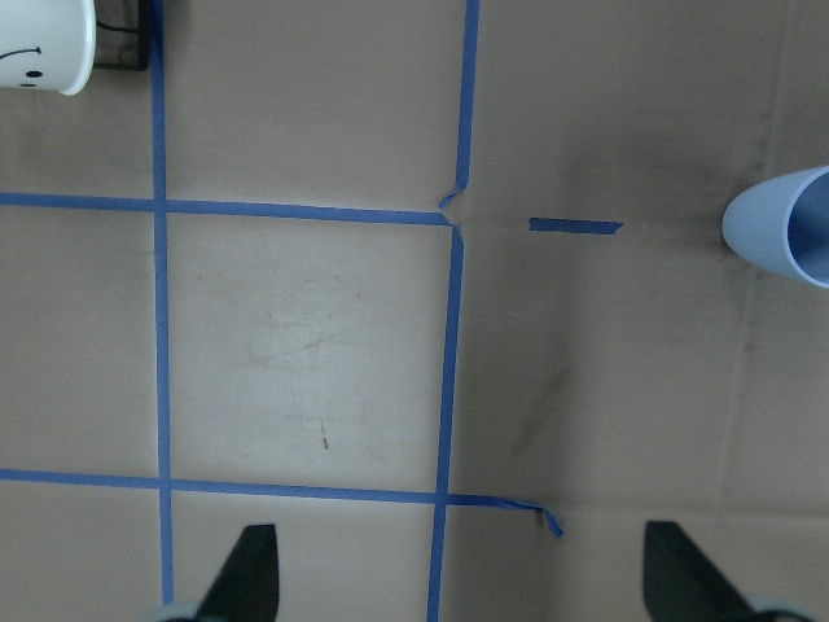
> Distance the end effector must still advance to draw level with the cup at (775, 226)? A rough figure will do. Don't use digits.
Twenty-four centimetres
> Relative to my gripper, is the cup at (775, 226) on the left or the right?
Right
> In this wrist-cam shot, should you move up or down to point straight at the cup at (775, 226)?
Up
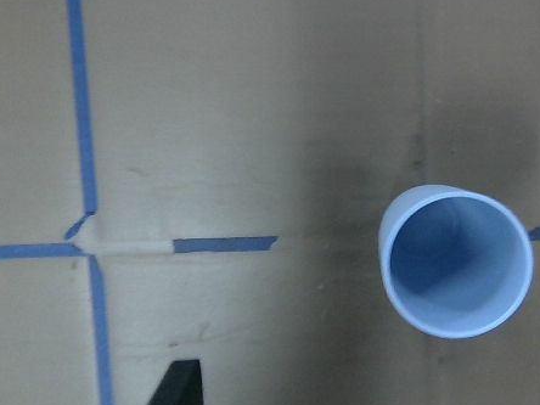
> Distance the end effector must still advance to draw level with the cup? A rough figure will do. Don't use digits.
Twenty-three centimetres
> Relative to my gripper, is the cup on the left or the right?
Right
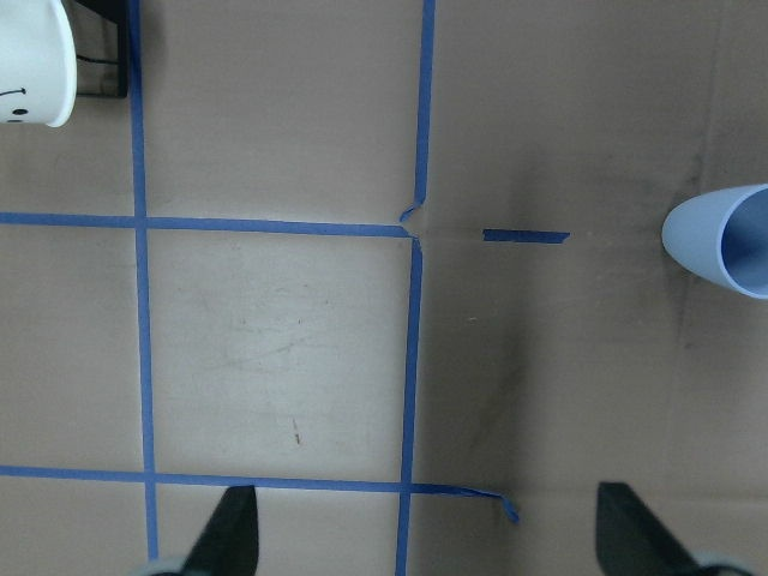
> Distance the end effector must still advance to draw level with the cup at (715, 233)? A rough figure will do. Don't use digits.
Twenty-three centimetres
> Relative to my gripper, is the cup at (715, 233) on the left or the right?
Right
